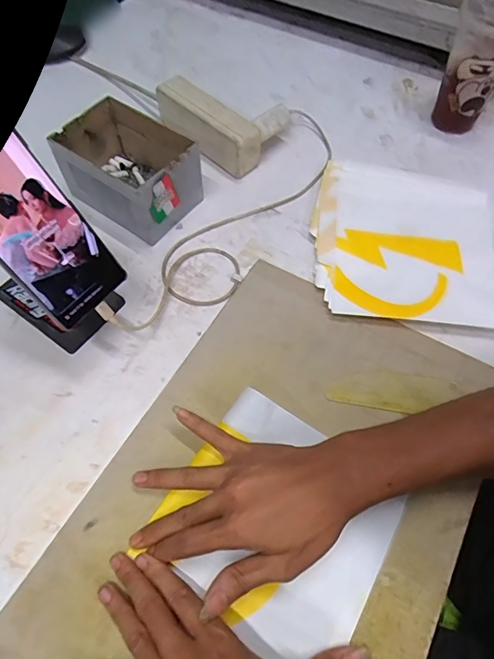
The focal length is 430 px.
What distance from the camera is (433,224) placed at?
1.653ft

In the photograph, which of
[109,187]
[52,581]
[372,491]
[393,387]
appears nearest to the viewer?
[372,491]

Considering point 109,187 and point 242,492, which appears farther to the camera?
point 109,187

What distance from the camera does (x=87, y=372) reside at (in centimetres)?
42.3

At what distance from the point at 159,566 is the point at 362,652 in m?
0.156

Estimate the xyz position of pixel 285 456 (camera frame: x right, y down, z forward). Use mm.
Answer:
(29, 97, 330)

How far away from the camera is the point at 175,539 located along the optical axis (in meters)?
0.323

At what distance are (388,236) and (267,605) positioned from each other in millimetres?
380

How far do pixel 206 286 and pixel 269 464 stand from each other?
219 millimetres

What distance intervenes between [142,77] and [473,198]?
52.2cm

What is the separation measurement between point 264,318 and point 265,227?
0.129 meters

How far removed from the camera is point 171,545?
32.5 centimetres

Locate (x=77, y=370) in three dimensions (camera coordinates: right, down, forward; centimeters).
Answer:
(-16.5, 4.0, 42.3)

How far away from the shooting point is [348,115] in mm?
650

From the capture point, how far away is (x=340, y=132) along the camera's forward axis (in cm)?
61.7

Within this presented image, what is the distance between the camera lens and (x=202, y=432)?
35.9 centimetres

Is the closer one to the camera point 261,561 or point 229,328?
point 261,561

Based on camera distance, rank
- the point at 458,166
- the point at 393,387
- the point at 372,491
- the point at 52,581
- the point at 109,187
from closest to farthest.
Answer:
1. the point at 372,491
2. the point at 52,581
3. the point at 393,387
4. the point at 109,187
5. the point at 458,166

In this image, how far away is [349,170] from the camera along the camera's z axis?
546mm

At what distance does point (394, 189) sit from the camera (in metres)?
0.523

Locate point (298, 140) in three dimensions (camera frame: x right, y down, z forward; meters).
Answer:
(0.071, -0.263, 0.604)

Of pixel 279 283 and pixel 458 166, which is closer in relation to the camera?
pixel 279 283

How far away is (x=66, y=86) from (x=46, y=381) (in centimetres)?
55.6
